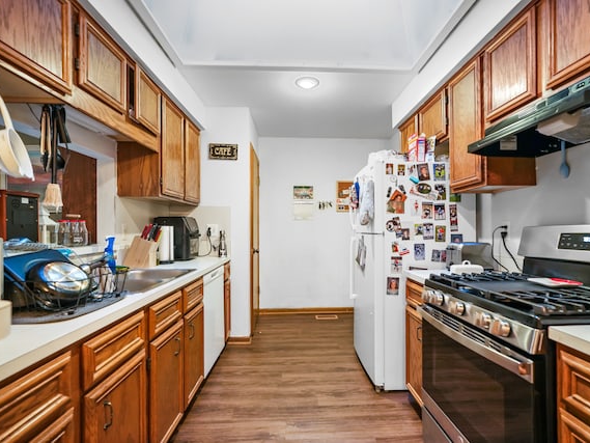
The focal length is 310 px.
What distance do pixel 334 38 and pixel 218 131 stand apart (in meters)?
1.50

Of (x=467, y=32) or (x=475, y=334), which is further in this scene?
(x=467, y=32)

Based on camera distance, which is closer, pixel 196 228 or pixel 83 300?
pixel 83 300

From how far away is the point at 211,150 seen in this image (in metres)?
3.18

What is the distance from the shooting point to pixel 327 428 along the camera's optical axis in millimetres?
1792

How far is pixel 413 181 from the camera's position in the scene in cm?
208

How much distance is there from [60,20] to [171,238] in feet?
5.36

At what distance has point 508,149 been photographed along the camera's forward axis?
160cm

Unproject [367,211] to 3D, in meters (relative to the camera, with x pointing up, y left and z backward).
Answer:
(0.07, -0.52, -2.21)

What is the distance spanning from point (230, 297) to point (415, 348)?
1835 millimetres

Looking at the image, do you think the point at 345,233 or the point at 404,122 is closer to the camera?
the point at 404,122

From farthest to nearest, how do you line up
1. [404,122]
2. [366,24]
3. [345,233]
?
[345,233] → [404,122] → [366,24]

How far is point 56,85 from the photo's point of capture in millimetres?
1239

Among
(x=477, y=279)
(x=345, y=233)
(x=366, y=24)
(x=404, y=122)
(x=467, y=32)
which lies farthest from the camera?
(x=345, y=233)

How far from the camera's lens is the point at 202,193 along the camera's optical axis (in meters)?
3.18

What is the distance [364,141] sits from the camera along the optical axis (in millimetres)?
4254

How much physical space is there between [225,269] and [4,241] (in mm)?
1715

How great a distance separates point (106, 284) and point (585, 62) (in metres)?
2.14

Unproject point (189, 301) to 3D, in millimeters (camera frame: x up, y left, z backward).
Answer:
(-481, 634, -1905)

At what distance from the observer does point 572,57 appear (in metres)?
1.20

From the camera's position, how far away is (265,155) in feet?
13.8

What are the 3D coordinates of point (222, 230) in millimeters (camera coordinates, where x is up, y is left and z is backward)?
(-93, 724, -3162)

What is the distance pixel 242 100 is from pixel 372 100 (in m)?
1.23
